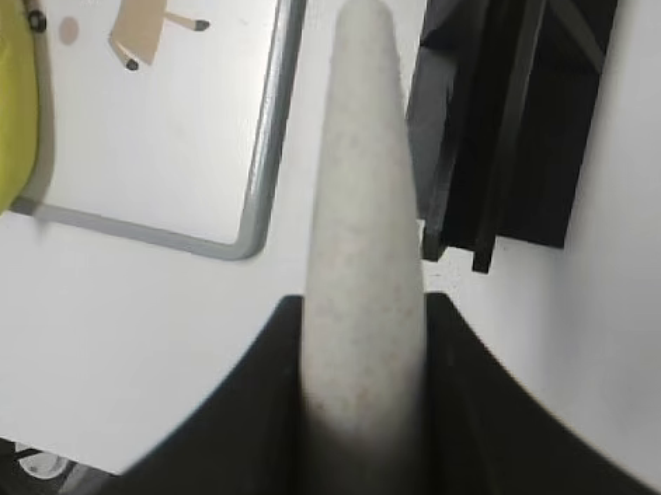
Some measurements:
The z-distance from the camera to the surface at [94, 393] is 36 cm.
The 3D distance between the surface at [660, 145] and the surface at [174, 220] comes to 22 cm.
The estimated distance from the surface at [94, 393] to the surface at [585, 261] is 25 cm.
